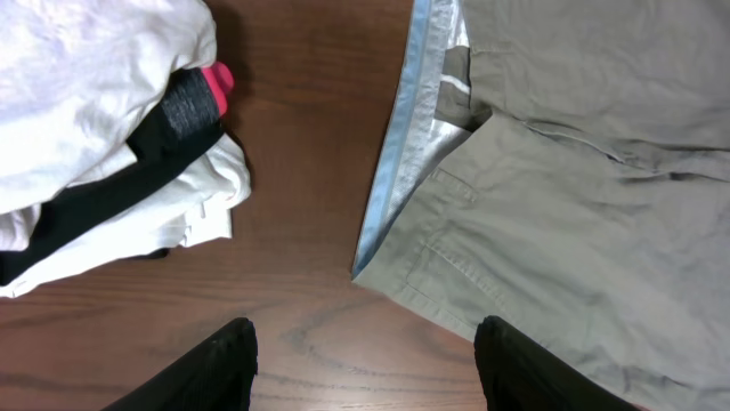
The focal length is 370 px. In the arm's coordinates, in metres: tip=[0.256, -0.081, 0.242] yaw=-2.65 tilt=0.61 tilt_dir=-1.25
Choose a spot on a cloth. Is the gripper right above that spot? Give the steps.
Cloth: at (180, 217)
Spot straight below the gripper: (333, 280)
Offset right in the image ~ -0.127 m
Offset up in the image ~ 0.051 m
Image right, in the arm's axes = (cos(yaw), sin(yaw)) = (cos(-2.65), sin(-2.65)) = (-0.882, -0.472)
Image up, in the arm's axes = (-sin(yaw), cos(yaw)) = (0.472, -0.882)
Move = offset right * image right + offset up * image up = -0.127 * (-0.882, -0.472) + 0.051 * (0.472, -0.882) = (0.136, 0.015) m
Target = tip + move = (0.256, -0.081) + (0.136, 0.015) = (0.392, -0.066) m
Distance to move = sqrt(0.136**2 + 0.015**2) = 0.137 m
Lined up (within 0.02 m)? 0.137 >= 0.02, so no
